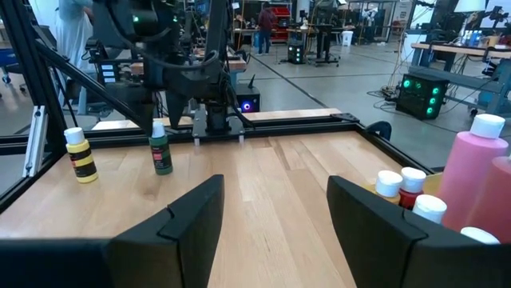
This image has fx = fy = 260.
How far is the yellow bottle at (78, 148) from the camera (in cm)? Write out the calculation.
True size: about 10.0 cm
Edge pixels: (73, 128), (87, 181)
Size in pixels = sqrt((87 - 73)^2 + (181 - 128)^2) = 55 px
Depth = focal length * true size / size in pixels = 260 * 10.0 / 55 = 47.3 cm
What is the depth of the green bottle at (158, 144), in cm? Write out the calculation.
True size: about 10.3 cm
Edge pixels: (154, 121), (165, 174)
Size in pixels = sqrt((165 - 154)^2 + (174 - 121)^2) = 54 px
Depth = focal length * true size / size in pixels = 260 * 10.3 / 54 = 49.6 cm
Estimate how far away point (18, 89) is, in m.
4.19
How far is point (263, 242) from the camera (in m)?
0.35
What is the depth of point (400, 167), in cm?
52.4
